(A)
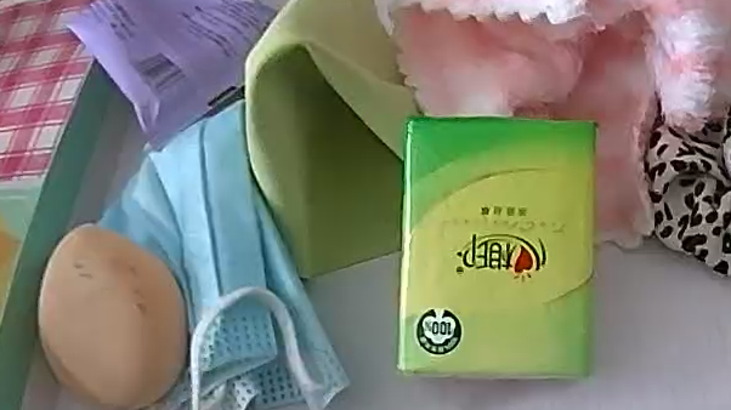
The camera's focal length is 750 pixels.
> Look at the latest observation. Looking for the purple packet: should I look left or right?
left
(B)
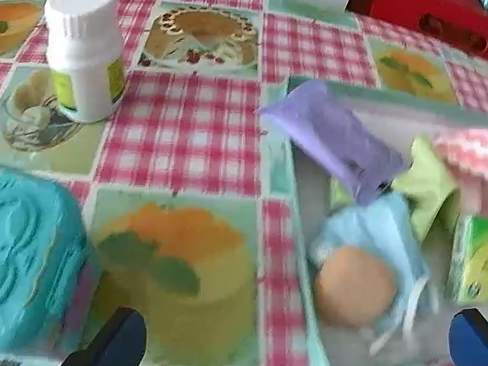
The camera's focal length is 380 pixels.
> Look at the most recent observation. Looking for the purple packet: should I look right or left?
right
